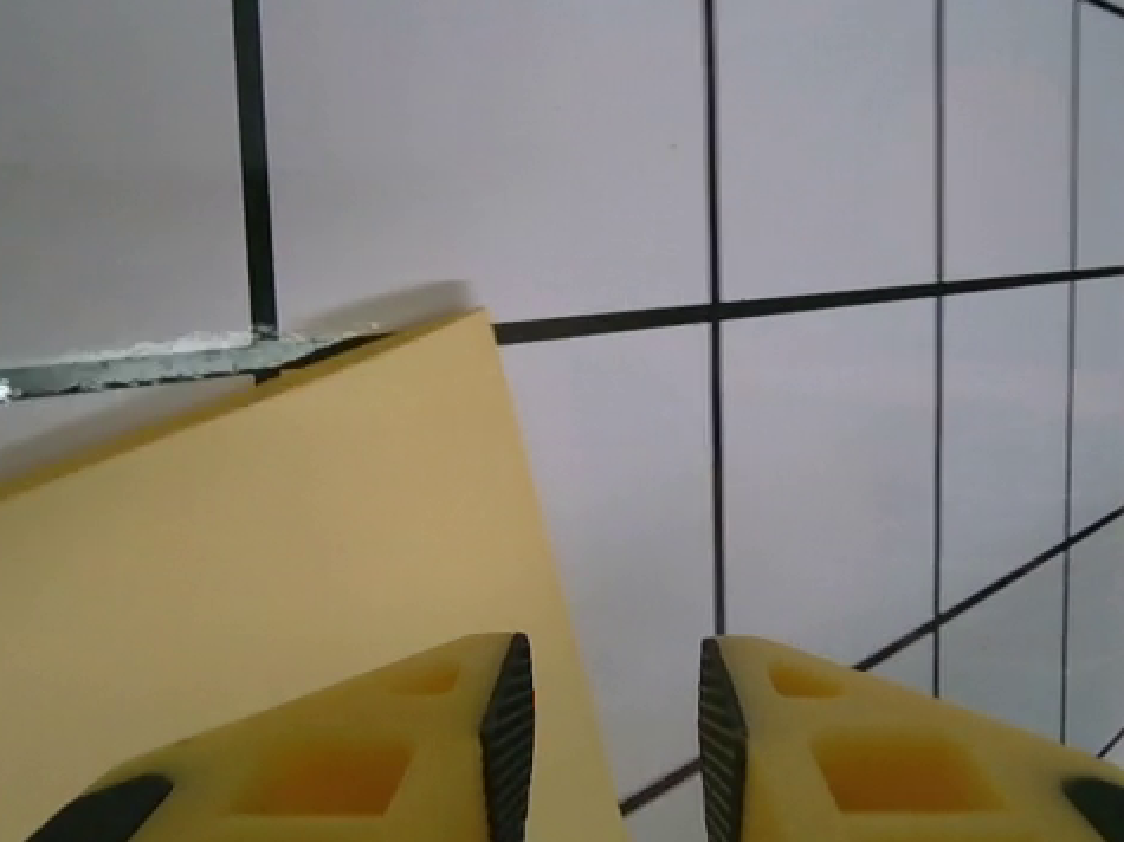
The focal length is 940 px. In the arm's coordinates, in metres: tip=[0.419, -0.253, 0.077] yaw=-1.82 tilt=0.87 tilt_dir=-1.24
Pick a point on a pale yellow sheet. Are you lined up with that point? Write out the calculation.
Pale yellow sheet: pixel (337, 521)
Spot straight below the gripper: (307, 553)
Error right in the picture ≈ 0.004 m
Error up in the picture ≈ 0.004 m
Picture right, in the arm's axes = (cos(yaw), sin(yaw)) = (cos(-1.82), sin(-1.82)) = (-0.247, -0.969)
Picture up, in the arm's axes = (-sin(yaw), cos(yaw)) = (0.969, -0.247)
Move = error right · picture right + error up · picture up = 0.004 · (-0.247, -0.969) + 0.004 · (0.969, -0.247) = (0.003, -0.005) m
Goal = tip + move = (0.419, -0.253) + (0.003, -0.005) = (0.422, -0.258) m
Length of the move = √(0.003² + (-0.005)²) = 0.006 m
Lined up (within 0.02 m)? 0.006 < 0.02, so yes
